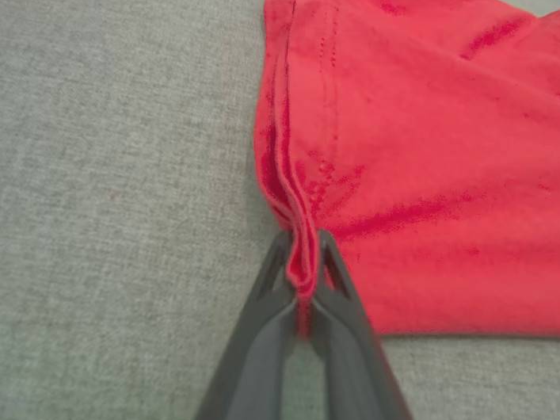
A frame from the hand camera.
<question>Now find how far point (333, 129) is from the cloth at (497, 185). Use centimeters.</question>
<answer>Somewhere around 6.4 cm.</answer>
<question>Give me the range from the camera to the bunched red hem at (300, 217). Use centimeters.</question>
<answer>About 10.3 cm from the camera.</answer>
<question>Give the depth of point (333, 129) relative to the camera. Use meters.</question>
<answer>I'd estimate 0.131 m.</answer>
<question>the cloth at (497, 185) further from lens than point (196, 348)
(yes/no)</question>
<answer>Yes</answer>
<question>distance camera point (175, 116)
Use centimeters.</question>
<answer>It's 12.8 cm away.</answer>
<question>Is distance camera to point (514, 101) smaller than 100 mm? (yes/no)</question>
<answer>No</answer>
